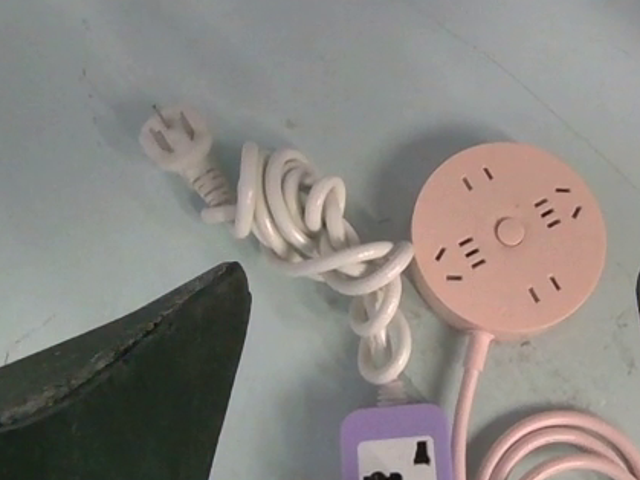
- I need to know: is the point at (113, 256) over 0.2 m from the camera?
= Yes.
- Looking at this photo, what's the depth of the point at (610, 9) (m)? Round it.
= 0.39
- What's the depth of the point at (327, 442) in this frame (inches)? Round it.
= 13
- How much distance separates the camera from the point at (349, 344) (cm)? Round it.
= 34
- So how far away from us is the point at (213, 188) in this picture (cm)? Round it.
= 35
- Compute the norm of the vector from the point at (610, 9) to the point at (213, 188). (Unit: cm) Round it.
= 27
